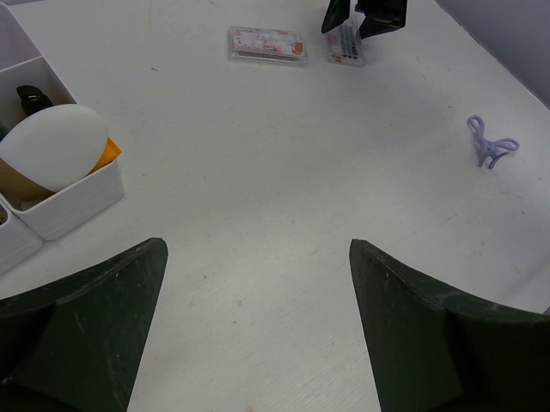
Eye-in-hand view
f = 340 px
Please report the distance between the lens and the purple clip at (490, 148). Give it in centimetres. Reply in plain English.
Seen from the camera, the purple clip at (490, 148) lies at a depth of 50.0 cm.

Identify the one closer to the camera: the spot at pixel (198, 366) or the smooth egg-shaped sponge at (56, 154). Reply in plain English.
Between the spot at pixel (198, 366) and the smooth egg-shaped sponge at (56, 154), the one closer to the camera is the smooth egg-shaped sponge at (56, 154).

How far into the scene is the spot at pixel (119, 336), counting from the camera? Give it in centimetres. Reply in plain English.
The camera sees the spot at pixel (119, 336) at a depth of 10.7 cm.

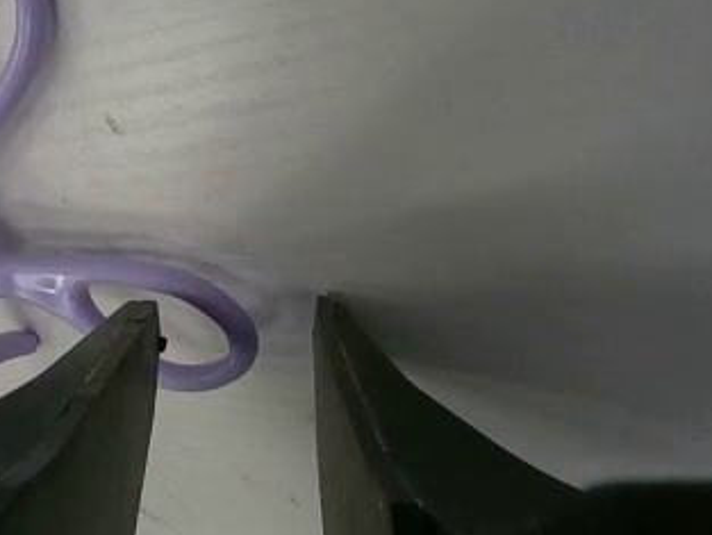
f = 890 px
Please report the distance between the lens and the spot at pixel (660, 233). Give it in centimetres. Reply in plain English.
Seen from the camera, the spot at pixel (660, 233) lies at a depth of 11.5 cm.

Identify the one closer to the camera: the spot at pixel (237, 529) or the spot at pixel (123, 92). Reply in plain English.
Between the spot at pixel (237, 529) and the spot at pixel (123, 92), the one closer to the camera is the spot at pixel (123, 92).

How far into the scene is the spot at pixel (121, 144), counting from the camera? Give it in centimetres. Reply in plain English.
The camera sees the spot at pixel (121, 144) at a depth of 14.7 cm.

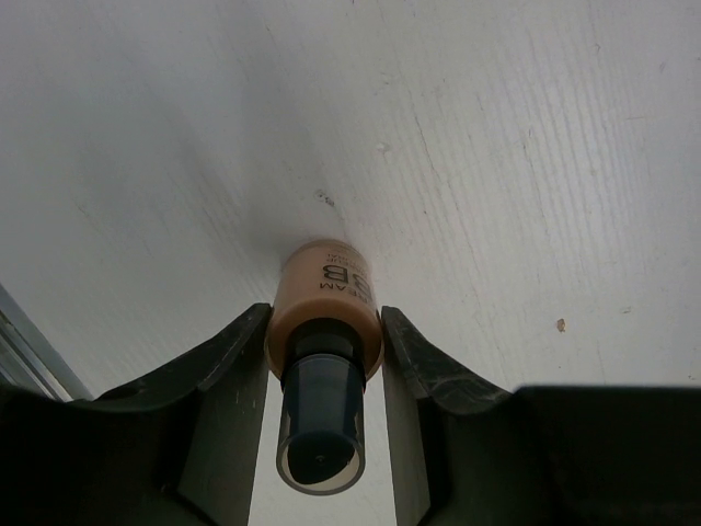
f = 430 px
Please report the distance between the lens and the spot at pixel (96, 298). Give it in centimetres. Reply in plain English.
Seen from the camera, the spot at pixel (96, 298) lies at a depth of 17.7 cm.

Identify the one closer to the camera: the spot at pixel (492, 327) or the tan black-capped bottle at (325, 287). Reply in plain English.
Between the spot at pixel (492, 327) and the tan black-capped bottle at (325, 287), the one closer to the camera is the tan black-capped bottle at (325, 287).

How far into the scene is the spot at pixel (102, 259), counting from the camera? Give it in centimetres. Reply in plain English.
The camera sees the spot at pixel (102, 259) at a depth of 17.1 cm.

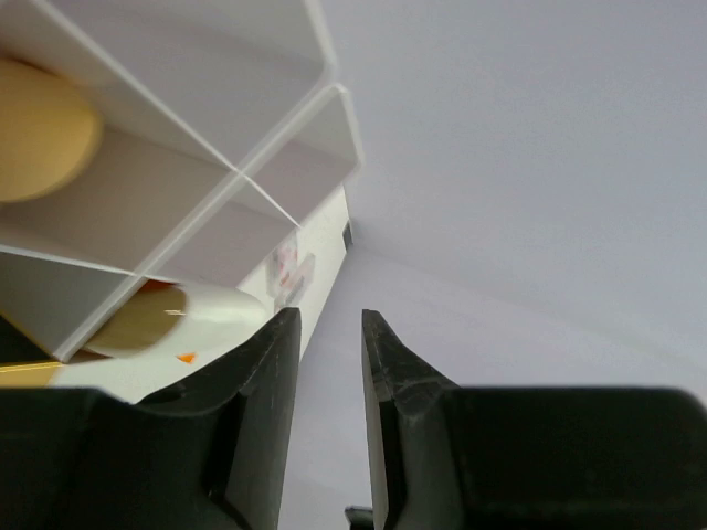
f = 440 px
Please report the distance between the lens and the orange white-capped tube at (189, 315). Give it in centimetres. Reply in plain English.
Seen from the camera, the orange white-capped tube at (189, 315) lies at a depth of 18.8 cm.

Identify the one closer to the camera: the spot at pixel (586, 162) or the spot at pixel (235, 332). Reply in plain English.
Between the spot at pixel (586, 162) and the spot at pixel (235, 332), the one closer to the camera is the spot at pixel (235, 332).

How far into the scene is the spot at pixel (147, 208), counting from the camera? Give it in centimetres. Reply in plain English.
The camera sees the spot at pixel (147, 208) at a depth of 16.5 cm.

